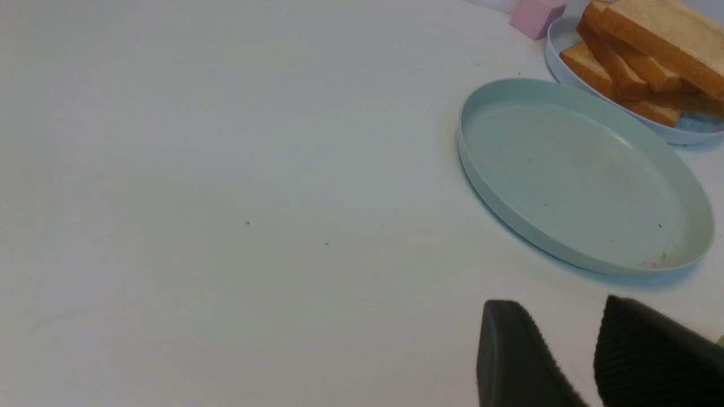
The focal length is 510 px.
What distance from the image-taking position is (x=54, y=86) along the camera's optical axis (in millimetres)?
286

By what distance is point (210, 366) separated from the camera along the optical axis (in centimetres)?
20.3

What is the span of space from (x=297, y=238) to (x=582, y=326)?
0.158 m

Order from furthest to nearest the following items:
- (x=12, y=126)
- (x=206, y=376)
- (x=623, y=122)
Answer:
(x=623, y=122)
(x=12, y=126)
(x=206, y=376)

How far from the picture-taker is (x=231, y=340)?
8.38 inches

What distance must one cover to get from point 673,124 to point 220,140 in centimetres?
36.8

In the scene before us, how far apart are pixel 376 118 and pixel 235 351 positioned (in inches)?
7.70

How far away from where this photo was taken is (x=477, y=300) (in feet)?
0.867

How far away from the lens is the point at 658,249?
0.326 metres

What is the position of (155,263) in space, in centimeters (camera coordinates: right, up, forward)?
(-9.3, -2.4, 22.8)

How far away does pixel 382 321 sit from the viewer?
0.787 feet

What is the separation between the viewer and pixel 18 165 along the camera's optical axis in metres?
0.244

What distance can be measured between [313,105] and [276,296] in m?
0.154

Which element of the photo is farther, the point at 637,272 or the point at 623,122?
the point at 623,122

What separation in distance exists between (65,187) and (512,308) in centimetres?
22.1

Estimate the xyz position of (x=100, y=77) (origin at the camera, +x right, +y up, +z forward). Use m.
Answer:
(-0.156, 0.078, 0.302)

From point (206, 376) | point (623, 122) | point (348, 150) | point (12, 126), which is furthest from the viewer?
point (623, 122)

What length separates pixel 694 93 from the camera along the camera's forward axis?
0.433 metres

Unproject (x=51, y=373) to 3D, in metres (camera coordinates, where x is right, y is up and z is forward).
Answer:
(-0.114, -0.059, 0.185)

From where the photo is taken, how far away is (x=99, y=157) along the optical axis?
0.260 metres

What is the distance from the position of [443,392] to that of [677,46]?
13.61 inches

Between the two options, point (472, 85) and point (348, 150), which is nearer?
point (348, 150)

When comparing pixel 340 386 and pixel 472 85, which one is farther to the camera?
pixel 472 85
